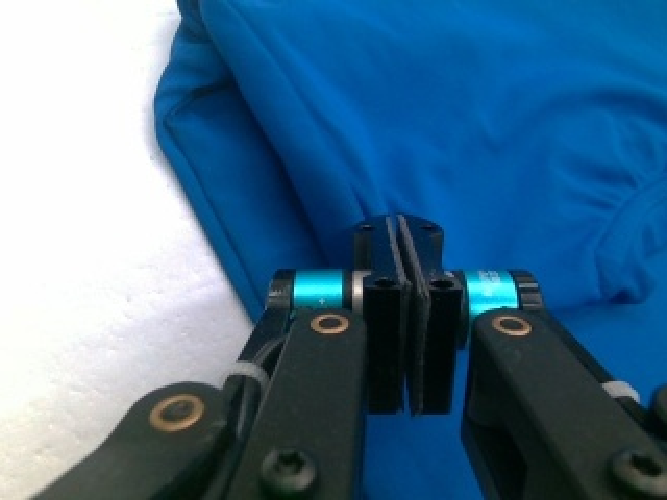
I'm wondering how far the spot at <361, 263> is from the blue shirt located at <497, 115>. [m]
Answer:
0.106 metres.
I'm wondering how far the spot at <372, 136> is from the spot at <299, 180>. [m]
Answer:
0.036 metres.
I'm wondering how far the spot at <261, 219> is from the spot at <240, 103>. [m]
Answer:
0.036 metres.
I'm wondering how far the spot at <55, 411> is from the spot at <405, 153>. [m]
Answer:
0.111 metres.
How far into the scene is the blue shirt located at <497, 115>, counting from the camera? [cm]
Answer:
17.0 centimetres.
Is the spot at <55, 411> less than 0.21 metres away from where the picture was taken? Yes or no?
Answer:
Yes.
